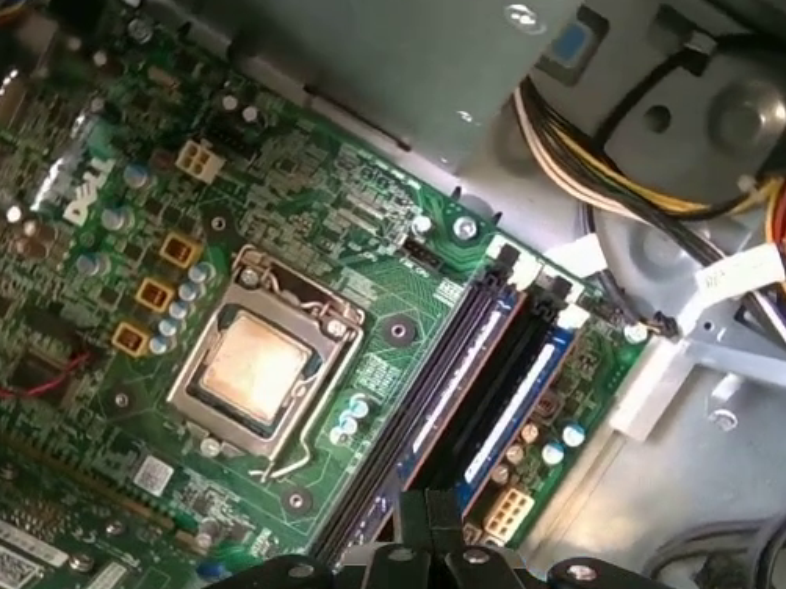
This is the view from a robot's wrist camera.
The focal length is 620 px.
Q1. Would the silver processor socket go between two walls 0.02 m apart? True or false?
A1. false

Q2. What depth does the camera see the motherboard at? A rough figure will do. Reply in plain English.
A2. The range from the camera to the motherboard is 0.22 m.

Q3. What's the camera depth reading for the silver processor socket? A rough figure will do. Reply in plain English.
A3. From where the picture was taken, the silver processor socket is about 0.22 m away.

